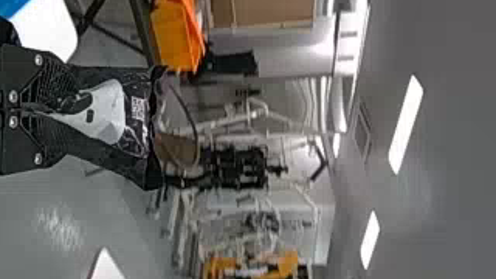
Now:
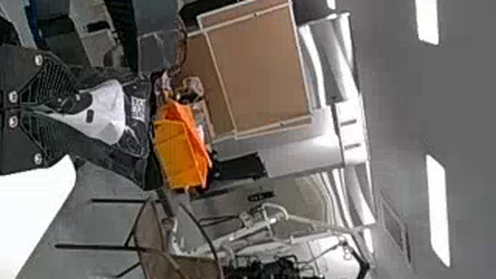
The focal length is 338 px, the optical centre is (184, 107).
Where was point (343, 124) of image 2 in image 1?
[343, 36]
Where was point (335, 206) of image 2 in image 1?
[314, 110]
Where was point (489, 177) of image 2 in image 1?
[459, 103]
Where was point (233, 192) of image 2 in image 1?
[222, 85]
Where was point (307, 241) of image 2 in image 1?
[281, 137]
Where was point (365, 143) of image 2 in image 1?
[358, 58]
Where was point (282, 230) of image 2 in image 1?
[261, 125]
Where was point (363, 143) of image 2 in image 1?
[357, 57]
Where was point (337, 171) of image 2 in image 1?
[325, 79]
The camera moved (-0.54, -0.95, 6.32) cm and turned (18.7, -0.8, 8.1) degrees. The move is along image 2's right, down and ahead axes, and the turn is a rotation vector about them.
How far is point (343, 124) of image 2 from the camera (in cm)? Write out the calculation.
Same point in image 1: (343, 36)
Lens distortion: small
With the camera's turn undone = (343, 36) rotated by (-18.7, 0.8, -8.1) degrees = (341, 125)
Disparity in x = 341 - 343 = -2 px, too small to triangulate
Depth ≈ 449.8 cm
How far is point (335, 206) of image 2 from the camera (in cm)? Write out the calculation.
Same point in image 1: (314, 110)
Lens distortion: small
With the camera's turn undone = (314, 110) rotated by (-18.7, 0.8, -8.1) degrees = (333, 204)
Disparity in x = 333 - 335 = -2 px, too small to triangulate
Depth ≈ 492.8 cm
